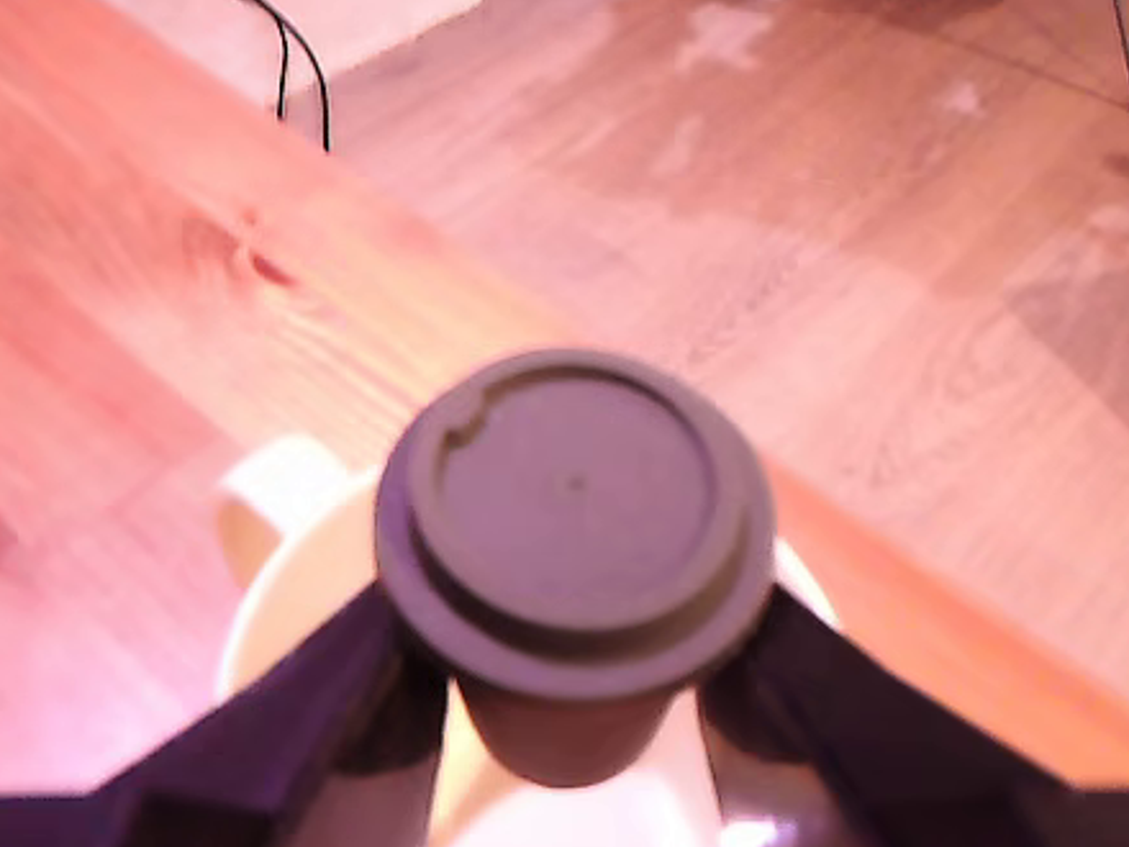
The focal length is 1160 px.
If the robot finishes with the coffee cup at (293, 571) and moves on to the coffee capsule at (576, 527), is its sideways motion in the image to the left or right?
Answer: Right.
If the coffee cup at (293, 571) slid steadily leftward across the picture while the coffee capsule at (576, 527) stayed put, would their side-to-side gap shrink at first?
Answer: No.
